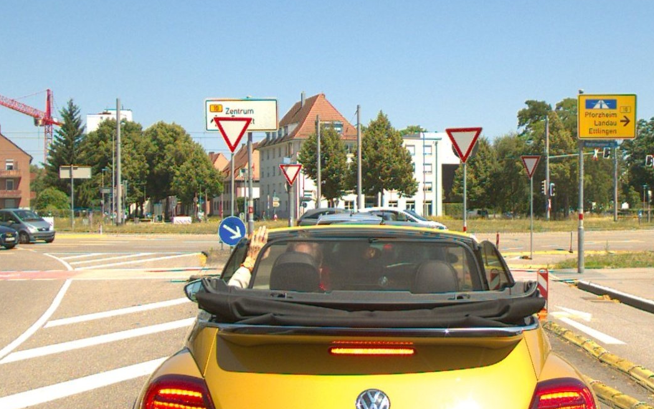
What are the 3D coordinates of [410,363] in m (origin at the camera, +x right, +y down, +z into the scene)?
(0.28, 0.51, 3.39)

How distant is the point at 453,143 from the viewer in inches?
847

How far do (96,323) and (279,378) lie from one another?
11.5 meters

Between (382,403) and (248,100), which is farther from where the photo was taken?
(248,100)

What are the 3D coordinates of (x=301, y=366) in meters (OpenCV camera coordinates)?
(-0.09, 0.52, 3.39)

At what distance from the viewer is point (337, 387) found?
3311 millimetres

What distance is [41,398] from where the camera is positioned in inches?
335

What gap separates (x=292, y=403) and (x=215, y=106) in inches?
886

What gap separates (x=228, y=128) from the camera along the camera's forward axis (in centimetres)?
2141

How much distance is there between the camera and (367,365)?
11.1ft

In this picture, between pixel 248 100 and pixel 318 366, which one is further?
pixel 248 100

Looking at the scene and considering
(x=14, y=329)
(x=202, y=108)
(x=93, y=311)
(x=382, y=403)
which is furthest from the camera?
(x=202, y=108)

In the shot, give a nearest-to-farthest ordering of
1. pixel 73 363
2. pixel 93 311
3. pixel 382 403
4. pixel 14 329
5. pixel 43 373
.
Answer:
pixel 382 403 < pixel 43 373 < pixel 73 363 < pixel 14 329 < pixel 93 311

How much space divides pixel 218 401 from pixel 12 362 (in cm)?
807

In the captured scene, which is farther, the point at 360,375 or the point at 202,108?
the point at 202,108

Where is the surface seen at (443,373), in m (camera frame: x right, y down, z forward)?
(0.39, 0.54, 3.35)

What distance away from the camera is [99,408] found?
798 centimetres

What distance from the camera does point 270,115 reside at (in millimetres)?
25638

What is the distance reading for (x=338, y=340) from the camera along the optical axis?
3.30 meters

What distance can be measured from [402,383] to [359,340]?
20cm

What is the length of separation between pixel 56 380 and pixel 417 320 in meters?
6.58

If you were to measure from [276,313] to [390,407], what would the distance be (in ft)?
1.94

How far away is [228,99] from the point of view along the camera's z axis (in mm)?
25508
